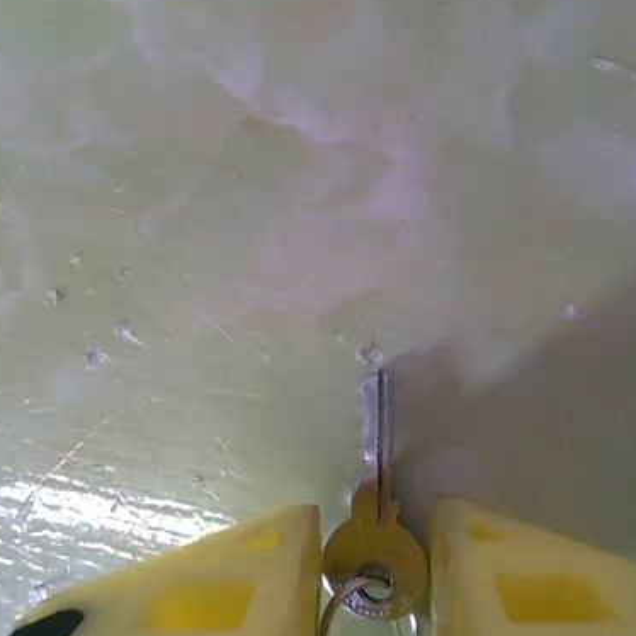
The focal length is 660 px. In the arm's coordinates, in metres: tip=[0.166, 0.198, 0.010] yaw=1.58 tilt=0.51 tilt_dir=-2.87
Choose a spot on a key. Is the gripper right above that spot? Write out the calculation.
Key: pixel (373, 546)
Where the gripper would land: (372, 534)
Offset right in the picture ≈ 0.000 m
Offset up in the picture ≈ 0.000 m
Picture right, in the arm's axes = (cos(yaw), sin(yaw)) = (cos(1.58), sin(1.58)) = (-0.009, 1.000)
Picture up, in the arm's axes = (-sin(yaw), cos(yaw)) = (-1.000, -0.009)
Move = offset right · picture right + offset up · picture up = 0.000 · (-0.009, 1.000) + 0.000 · (-1.000, -0.009) = (0.000, 0.000) m
Target = tip + move = (0.166, 0.198) + (0.000, 0.000) = (0.166, 0.198) m
Length of the move = √(0.000² + 0.000²) = 0.000 m
Lined up (within 0.02 m)? 0.000 < 0.02, so yes
